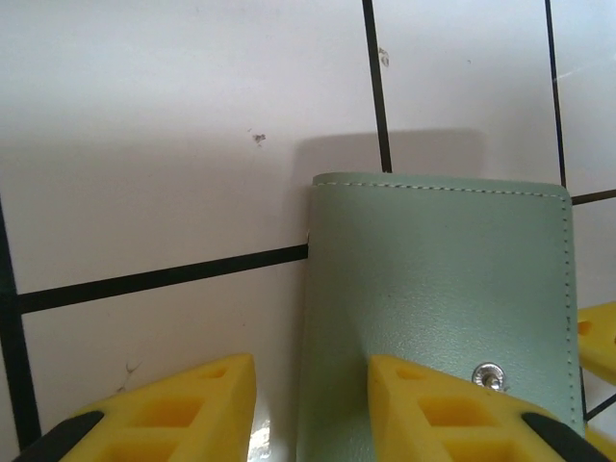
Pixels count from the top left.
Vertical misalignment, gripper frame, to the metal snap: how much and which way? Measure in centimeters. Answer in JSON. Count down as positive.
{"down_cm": 0.4}
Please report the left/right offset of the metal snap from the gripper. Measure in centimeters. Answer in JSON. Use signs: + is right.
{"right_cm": 4.7}
